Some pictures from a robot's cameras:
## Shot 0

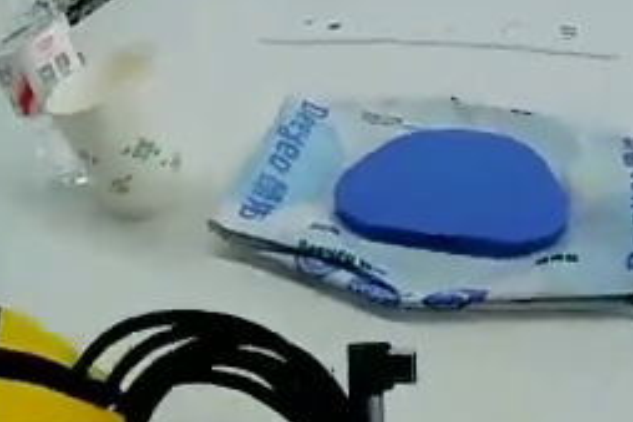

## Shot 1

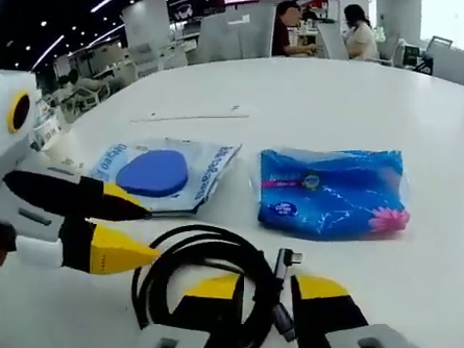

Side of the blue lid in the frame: left.
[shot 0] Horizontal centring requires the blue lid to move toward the left.
